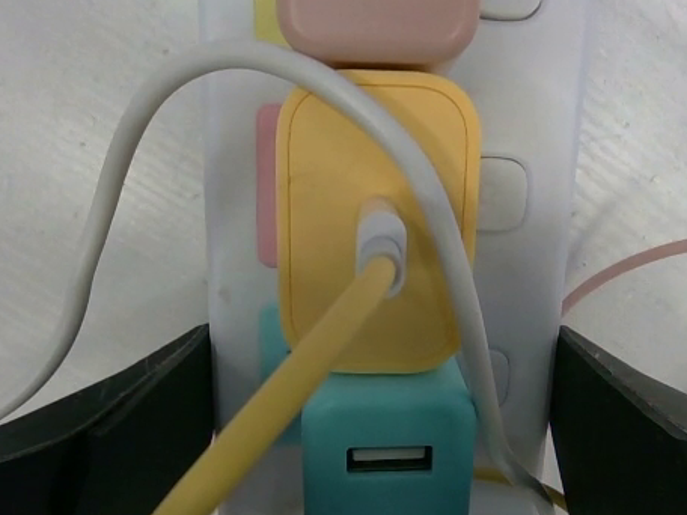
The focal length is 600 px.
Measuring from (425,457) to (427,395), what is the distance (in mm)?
13

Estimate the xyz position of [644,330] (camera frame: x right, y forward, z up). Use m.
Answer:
(0.080, 0.152, -0.020)

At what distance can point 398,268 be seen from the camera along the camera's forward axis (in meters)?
0.089

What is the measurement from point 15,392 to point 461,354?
0.414 feet

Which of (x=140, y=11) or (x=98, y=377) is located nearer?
(x=140, y=11)

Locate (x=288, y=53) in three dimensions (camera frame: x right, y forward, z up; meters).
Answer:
(-0.009, 0.098, 0.033)

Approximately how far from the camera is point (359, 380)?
0.111m

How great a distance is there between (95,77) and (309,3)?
7.6cm

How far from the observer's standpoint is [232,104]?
121 mm

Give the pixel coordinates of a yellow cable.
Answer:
[271,411]

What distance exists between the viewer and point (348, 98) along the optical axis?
0.095 metres

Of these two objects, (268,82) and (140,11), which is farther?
(140,11)

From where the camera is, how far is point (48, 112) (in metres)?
0.149

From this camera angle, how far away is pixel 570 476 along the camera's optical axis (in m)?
0.122

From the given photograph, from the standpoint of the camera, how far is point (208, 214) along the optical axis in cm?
12.7

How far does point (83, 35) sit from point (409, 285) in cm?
10.0

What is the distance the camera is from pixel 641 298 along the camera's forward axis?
0.150 metres

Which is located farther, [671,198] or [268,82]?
[671,198]
